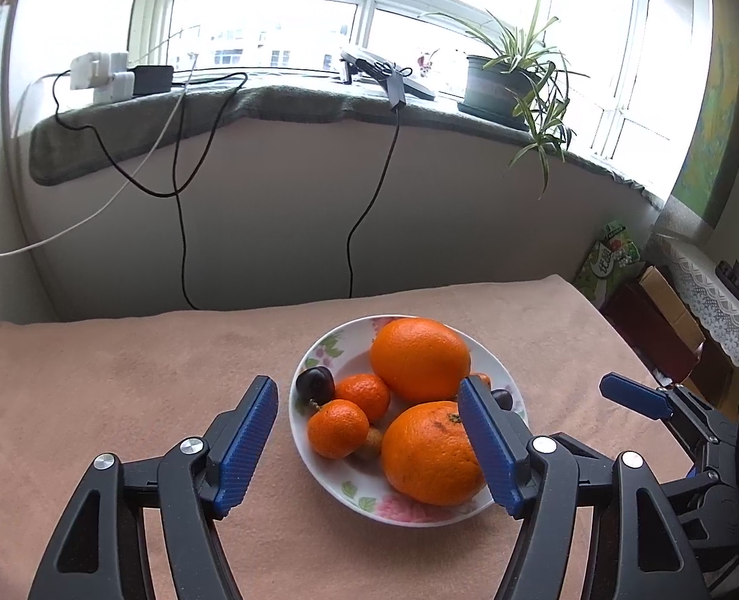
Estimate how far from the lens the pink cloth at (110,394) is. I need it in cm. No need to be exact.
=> The camera is 20 centimetres from the pink cloth at (110,394).
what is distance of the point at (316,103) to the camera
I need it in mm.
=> Estimated at 329 millimetres.
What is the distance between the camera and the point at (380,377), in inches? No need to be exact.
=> Its depth is about 9 inches.
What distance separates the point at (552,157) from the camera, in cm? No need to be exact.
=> Close to 49 centimetres.
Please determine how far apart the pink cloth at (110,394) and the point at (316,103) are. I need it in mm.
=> Straight line: 368 millimetres.
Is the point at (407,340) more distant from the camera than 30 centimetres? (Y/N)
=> N
